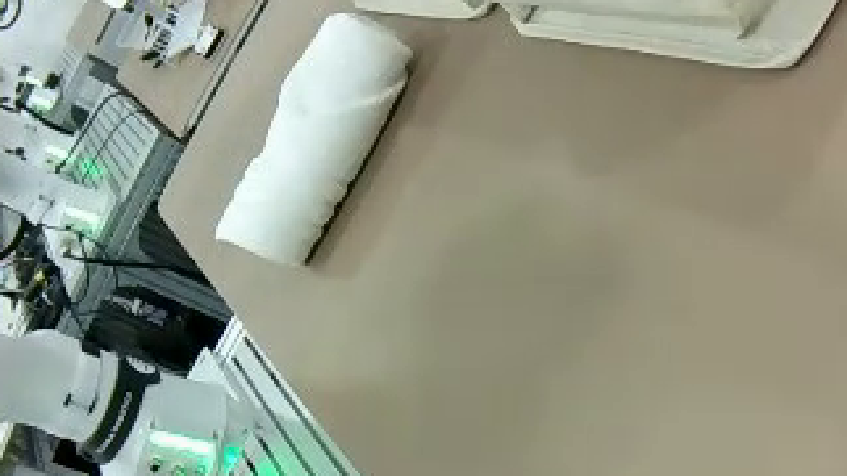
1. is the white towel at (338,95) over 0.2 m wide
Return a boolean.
false
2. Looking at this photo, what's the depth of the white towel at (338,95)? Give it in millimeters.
roughly 728 mm
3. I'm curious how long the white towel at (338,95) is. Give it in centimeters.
roughly 20.7 cm
